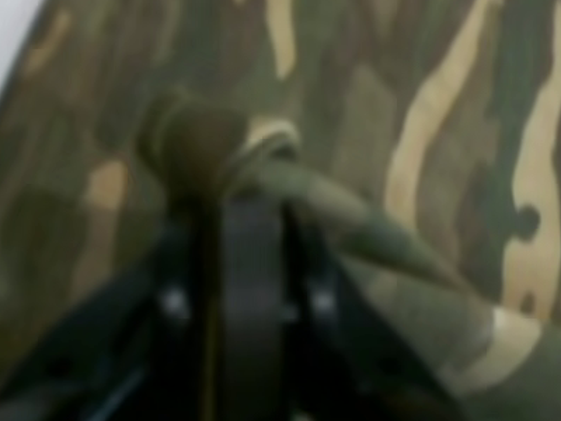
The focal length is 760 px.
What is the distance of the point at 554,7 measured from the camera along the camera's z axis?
0.214 meters

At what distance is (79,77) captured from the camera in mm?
163

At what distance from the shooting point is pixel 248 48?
0.586 ft

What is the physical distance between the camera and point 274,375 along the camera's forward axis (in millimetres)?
98

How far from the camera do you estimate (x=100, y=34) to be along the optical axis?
0.167 m

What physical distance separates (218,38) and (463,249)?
2.97 inches

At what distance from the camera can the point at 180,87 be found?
6.73 inches

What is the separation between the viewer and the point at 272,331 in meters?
0.098

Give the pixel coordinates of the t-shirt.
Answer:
(219, 146)

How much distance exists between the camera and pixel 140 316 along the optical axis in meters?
0.092

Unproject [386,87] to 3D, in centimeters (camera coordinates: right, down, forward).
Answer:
(2.5, -2.9, 19.0)

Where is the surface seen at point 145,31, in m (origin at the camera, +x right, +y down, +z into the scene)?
(-0.030, -0.039, 0.171)
